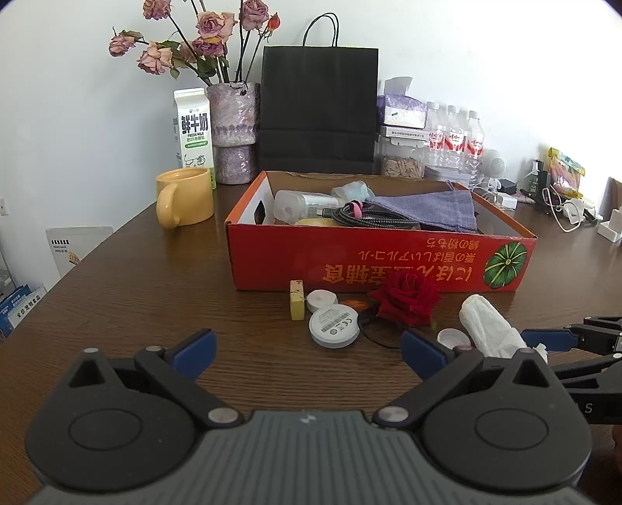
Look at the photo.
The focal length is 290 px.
Input: Report the point-to-point distance between point (306,144) and point (440,61). Measure in centimeters.
Output: approximately 43.8 centimeters
Input: How far does the camera sit from point (297,134) in centimeters?
Output: approximately 59.1 centimeters
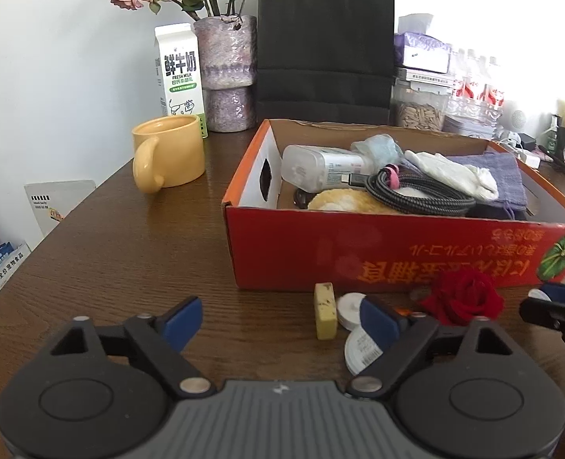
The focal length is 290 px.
Input: Report the point-to-point distance between point (335,46) and point (272,6). Measure in centimeters.
Output: approximately 13.9 centimeters
Input: How far does the camera sit from point (144,238) in centimeters?
Output: approximately 26.8 centimeters
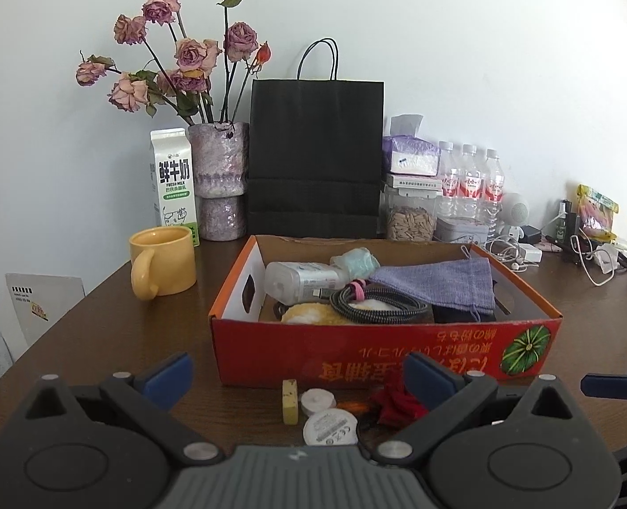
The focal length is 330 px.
Input: Report the point-to-point distance between point (224,413) and point (566,196). Measure in centimeters.
Output: approximately 96.4 centimeters
Input: How far does the camera sit from point (457,367) in centimeters?
Output: approximately 26.2 centimeters
